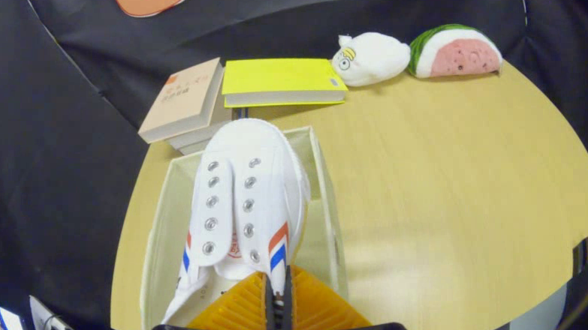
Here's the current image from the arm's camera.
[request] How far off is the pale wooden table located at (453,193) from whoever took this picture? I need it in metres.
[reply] Roughly 0.321 metres.
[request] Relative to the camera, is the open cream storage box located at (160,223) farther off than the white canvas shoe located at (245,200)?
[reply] Yes
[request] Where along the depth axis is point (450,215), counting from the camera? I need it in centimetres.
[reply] 30.2 centimetres from the camera.
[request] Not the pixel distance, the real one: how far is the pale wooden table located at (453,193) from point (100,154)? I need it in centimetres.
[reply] Roughly 106.4 centimetres.
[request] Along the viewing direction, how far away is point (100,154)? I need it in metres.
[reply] 0.702 metres or so.
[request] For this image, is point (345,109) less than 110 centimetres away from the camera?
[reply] Yes
